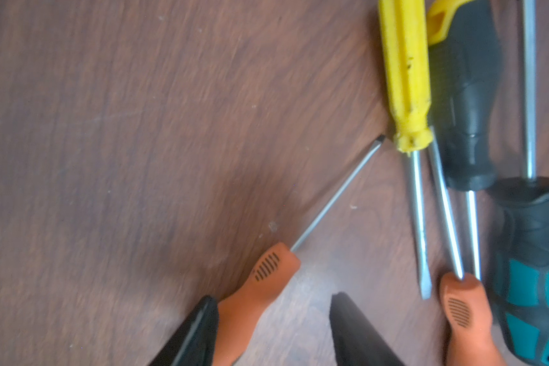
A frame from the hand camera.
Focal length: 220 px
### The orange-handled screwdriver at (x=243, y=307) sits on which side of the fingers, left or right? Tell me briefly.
The orange-handled screwdriver at (x=243, y=307) is positioned to the gripper's left.

